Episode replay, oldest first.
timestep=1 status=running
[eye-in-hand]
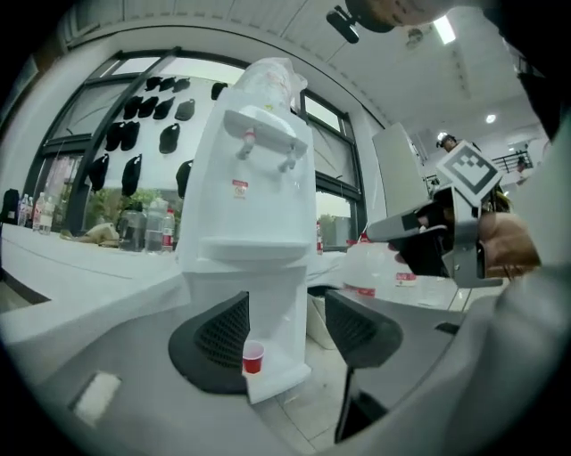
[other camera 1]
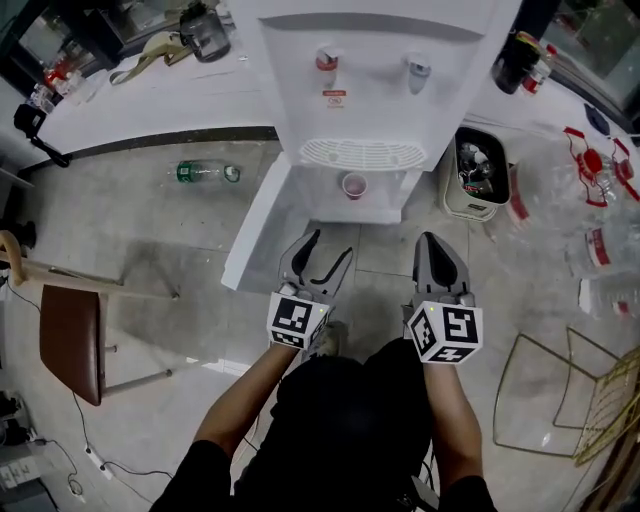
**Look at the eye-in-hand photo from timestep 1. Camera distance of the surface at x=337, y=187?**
approx. 134.5 centimeters

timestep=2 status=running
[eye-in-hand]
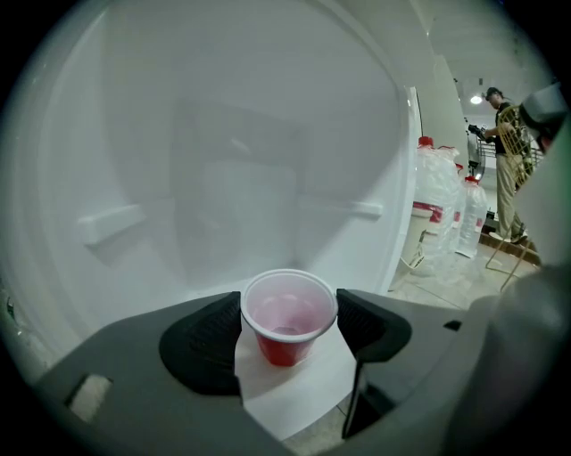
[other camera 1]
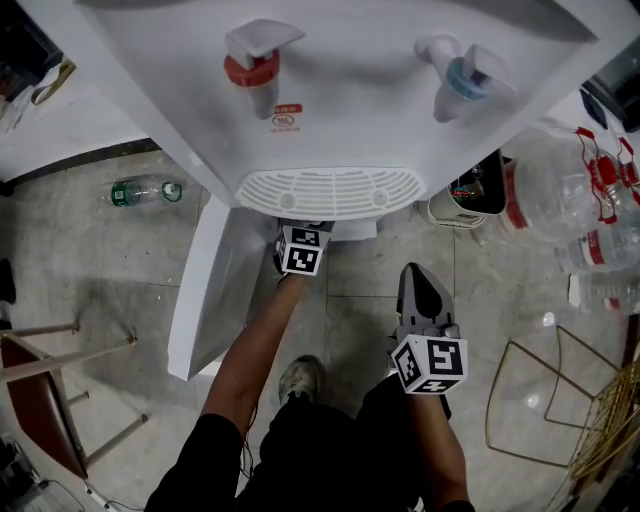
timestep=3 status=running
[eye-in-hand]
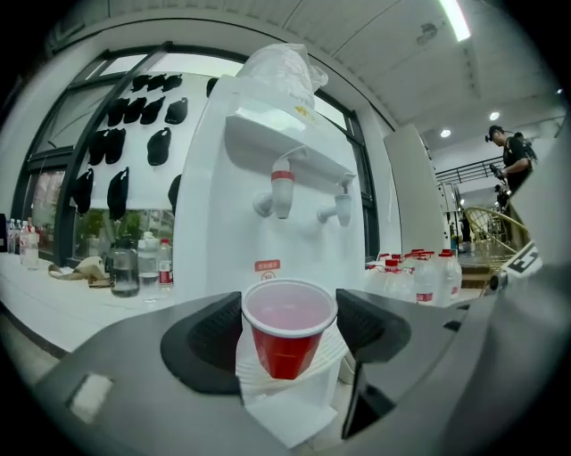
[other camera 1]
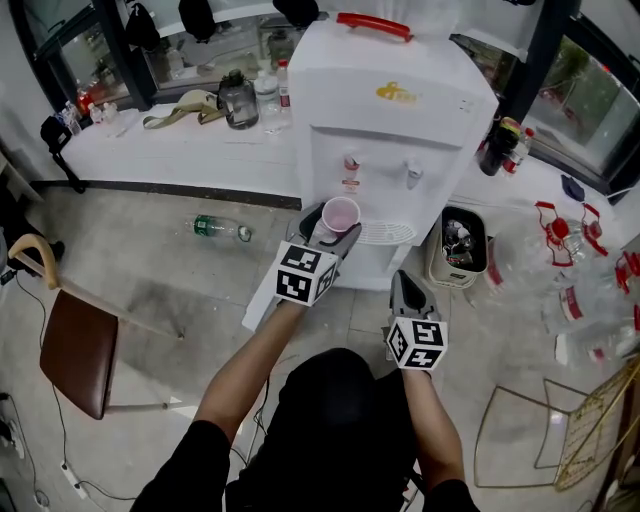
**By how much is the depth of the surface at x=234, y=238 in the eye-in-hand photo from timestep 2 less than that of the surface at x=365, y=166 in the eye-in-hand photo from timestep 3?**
127.1 centimeters

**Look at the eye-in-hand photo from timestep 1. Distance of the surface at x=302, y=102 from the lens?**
approx. 123.4 centimeters

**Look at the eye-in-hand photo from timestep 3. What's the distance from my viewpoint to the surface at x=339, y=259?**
approx. 24.3 centimeters

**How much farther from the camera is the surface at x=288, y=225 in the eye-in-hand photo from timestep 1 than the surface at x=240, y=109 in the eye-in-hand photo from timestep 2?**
19.3 centimeters

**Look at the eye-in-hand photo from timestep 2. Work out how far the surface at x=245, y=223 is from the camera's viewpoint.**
approx. 19.4 centimeters

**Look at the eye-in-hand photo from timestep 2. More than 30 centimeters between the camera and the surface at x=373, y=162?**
no

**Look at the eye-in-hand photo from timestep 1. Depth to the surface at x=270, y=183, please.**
approx. 31.9 centimeters

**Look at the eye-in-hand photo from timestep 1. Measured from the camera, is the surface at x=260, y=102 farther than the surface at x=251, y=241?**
yes

